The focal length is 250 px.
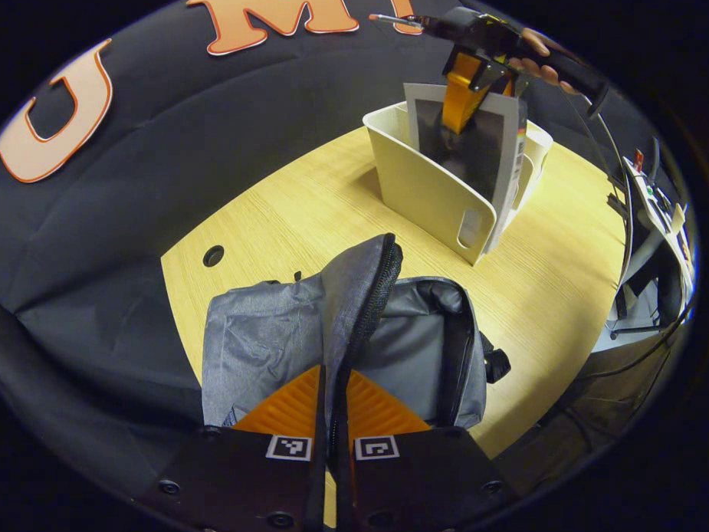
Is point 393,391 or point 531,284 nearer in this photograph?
point 393,391

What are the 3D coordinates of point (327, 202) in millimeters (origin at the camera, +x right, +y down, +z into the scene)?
(-53, -149, 490)

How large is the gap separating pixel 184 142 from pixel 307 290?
415 millimetres

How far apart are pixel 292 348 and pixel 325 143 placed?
0.609 metres

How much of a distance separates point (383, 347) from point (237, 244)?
0.372 m

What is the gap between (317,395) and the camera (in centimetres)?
10.1

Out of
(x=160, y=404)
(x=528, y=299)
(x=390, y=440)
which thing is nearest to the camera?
(x=390, y=440)

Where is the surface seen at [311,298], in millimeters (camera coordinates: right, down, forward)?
(-59, 52, 335)

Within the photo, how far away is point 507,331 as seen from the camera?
1.000 feet

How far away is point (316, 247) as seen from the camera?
43.2 centimetres

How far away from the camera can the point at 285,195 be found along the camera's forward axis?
52.8 cm

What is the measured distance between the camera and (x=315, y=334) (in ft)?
0.995

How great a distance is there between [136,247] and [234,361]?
0.432 m

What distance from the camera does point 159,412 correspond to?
42.5 centimetres

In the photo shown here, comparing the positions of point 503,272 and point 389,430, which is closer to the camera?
point 389,430

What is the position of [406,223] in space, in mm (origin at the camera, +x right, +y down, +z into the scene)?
(95, -87, 430)

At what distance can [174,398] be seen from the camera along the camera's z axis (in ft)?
1.691

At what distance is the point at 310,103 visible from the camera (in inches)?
18.35

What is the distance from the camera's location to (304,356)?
0.944 ft

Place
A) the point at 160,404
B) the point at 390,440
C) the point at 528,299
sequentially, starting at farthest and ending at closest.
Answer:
1. the point at 160,404
2. the point at 528,299
3. the point at 390,440

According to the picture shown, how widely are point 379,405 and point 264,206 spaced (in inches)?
20.68

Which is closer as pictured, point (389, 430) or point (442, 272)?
point (389, 430)

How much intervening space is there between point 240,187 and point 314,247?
0.994 ft
